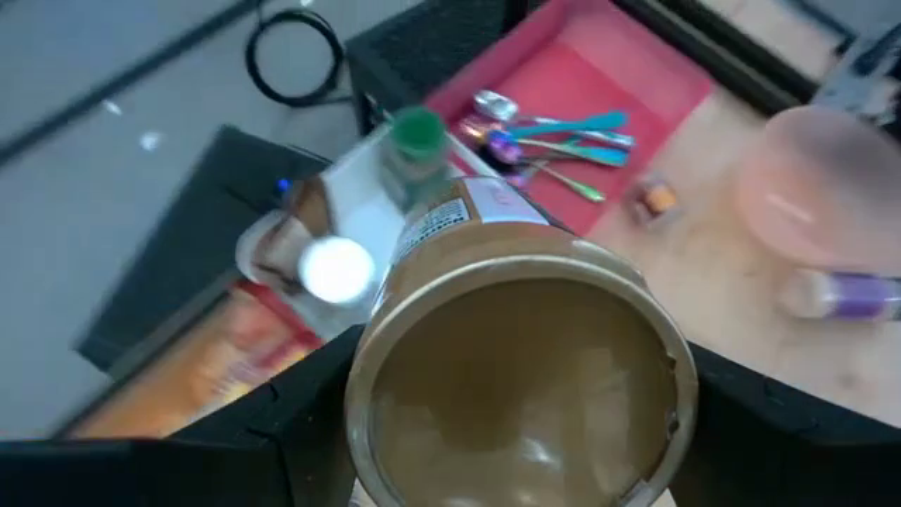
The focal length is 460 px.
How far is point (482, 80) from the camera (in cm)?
46.7
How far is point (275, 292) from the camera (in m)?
0.304
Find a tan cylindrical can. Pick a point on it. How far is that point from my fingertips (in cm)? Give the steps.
Where the fingertips would meet: at (496, 338), depth ~ 11.0 cm
Tan cylindrical can: at (521, 402), depth ~ 8.6 cm
Ahead = object depth - fingertip depth = 8.6 - 11.0 = -2.4 cm
Right of the fingertips ~ 0.3 cm
Down from the fingertips ~ 0.8 cm
Distance = sqrt(ahead**2 + right**2 + down**2) = sqrt((-2.4)**2 + 0.3**2 + 0.8**2) = 2.5 cm
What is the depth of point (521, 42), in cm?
48.0
